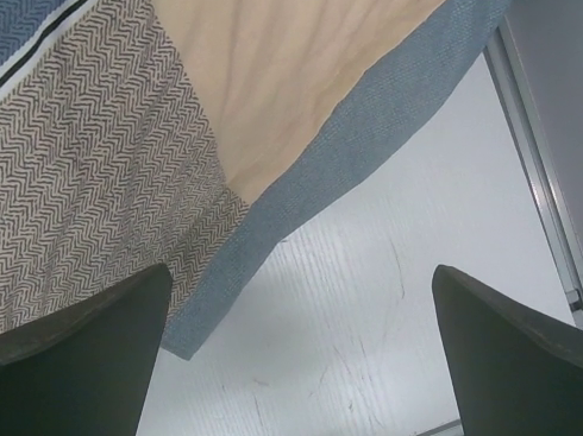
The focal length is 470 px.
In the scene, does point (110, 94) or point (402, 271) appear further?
point (402, 271)

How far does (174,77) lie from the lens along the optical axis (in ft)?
0.685

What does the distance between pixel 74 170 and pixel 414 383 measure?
1.004 ft

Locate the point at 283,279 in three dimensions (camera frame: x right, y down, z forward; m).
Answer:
(-0.006, 0.050, 0.373)

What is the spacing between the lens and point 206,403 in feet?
1.171

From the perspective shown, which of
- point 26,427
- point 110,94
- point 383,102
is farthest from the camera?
point 383,102

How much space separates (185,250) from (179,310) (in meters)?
0.036

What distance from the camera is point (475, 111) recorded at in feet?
1.333

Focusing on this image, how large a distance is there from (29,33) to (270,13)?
0.342 ft

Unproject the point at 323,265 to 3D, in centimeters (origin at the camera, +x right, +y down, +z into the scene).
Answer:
(2.6, 3.9, 37.7)

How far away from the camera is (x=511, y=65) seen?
43.1 cm

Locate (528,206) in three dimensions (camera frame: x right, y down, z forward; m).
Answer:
(0.211, -0.010, 0.406)

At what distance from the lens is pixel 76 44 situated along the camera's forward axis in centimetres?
18.8

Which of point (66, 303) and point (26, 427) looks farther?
point (66, 303)

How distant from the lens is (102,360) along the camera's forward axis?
10.3cm

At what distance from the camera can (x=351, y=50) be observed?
0.888ft

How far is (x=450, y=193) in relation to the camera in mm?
396

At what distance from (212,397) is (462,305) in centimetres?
28.3

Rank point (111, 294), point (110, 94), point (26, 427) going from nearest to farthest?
point (26, 427), point (111, 294), point (110, 94)

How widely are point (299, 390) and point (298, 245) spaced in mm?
115

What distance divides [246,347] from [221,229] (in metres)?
0.144

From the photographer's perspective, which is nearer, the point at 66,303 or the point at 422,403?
the point at 66,303

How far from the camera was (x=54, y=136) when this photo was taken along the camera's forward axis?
193 millimetres
